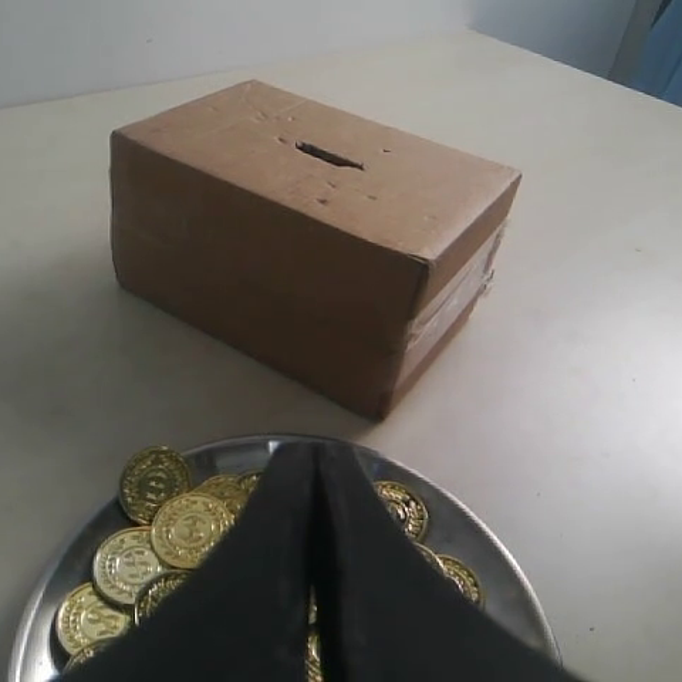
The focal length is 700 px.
<question>Report the depth value at the box at (321, 237).</question>
<answer>Somewhere near 336 mm.</answer>
<question>Is the box at (321, 237) small enough across to fit a 500 mm opening? (Y/N)</question>
<answer>Y</answer>
<question>What's the distance between the plate at (456, 533) and the box at (321, 237)?</question>
<answer>Just about 149 mm.</answer>
